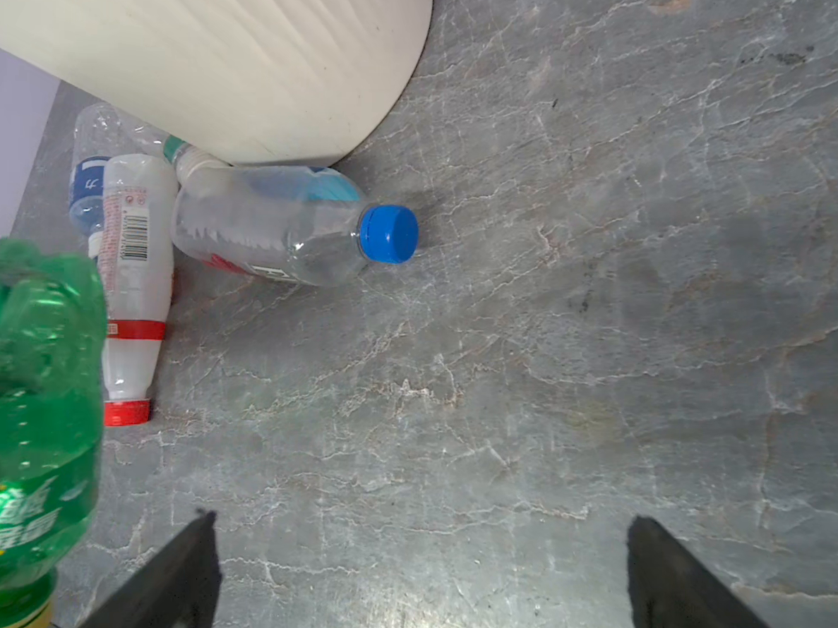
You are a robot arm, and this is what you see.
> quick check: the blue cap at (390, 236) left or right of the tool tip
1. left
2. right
1
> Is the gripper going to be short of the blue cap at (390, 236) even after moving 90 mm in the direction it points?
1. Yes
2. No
1
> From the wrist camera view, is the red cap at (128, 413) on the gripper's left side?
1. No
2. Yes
2
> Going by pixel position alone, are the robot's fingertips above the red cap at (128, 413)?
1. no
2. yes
1
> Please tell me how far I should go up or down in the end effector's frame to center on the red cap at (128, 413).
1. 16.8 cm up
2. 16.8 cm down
2
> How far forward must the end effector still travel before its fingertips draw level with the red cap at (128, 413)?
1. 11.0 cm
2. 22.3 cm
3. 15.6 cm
2
